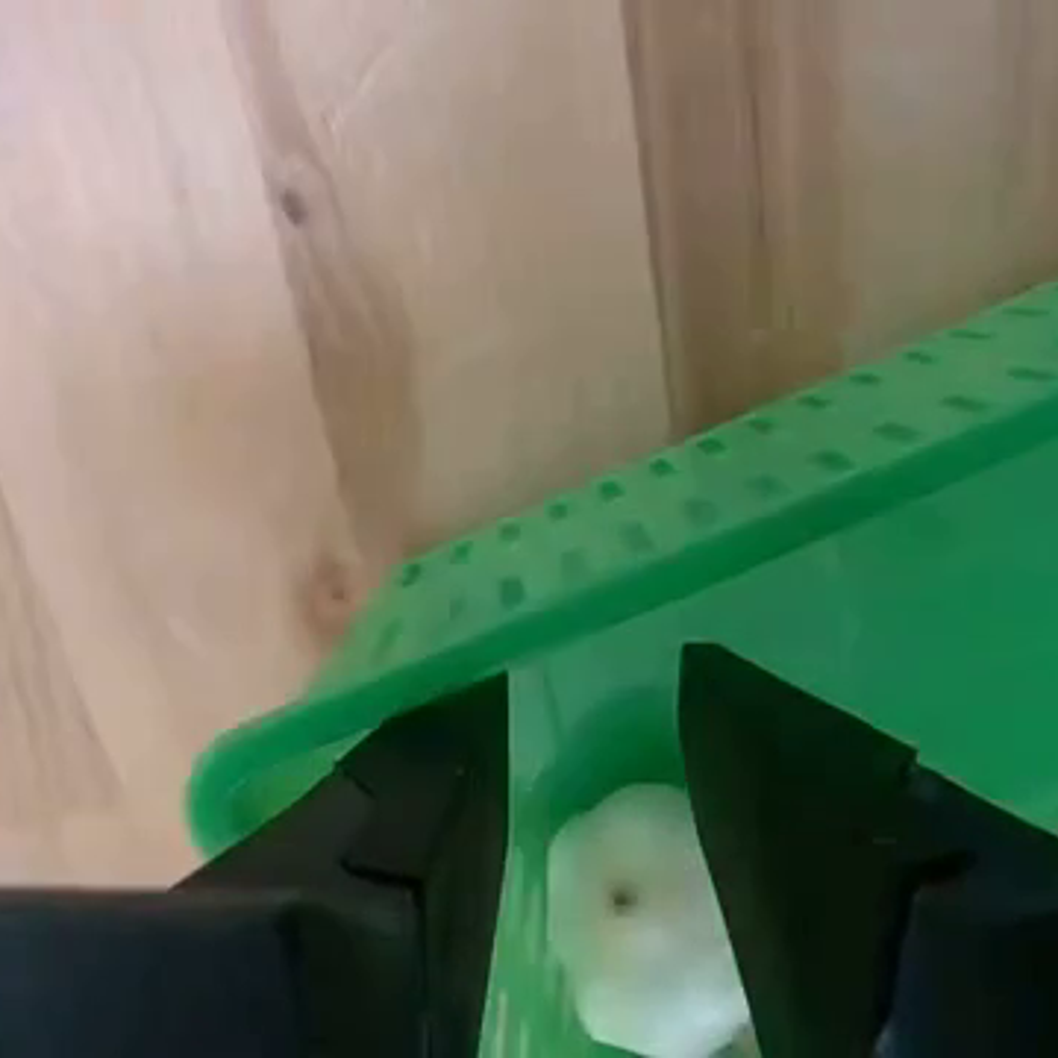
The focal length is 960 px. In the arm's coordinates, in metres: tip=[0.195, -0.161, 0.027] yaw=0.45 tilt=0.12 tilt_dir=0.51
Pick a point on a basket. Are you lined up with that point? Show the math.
Basket: pixel (938, 559)
Spot straight below the gripper: (545, 589)
Offset right in the image: about 0.060 m
Offset up in the image: about 0.002 m
Image right, in the arm's axes = (cos(yaw), sin(yaw)) = (cos(0.45), sin(0.45)) = (0.900, 0.435)
Image up, in the arm's axes = (-sin(yaw), cos(yaw)) = (-0.435, 0.900)
Move = offset right * image right + offset up * image up = 0.060 * (0.900, 0.435) + 0.002 * (-0.435, 0.900) = (0.053, 0.028) m
Target = tip + move = (0.195, -0.161) + (0.053, 0.028) = (0.248, -0.133) m
Length of the move = sqrt(0.053^2 + 0.028^2) = 0.060 m
Lined up (within 0.02 m)? 0.060 >= 0.02, so no
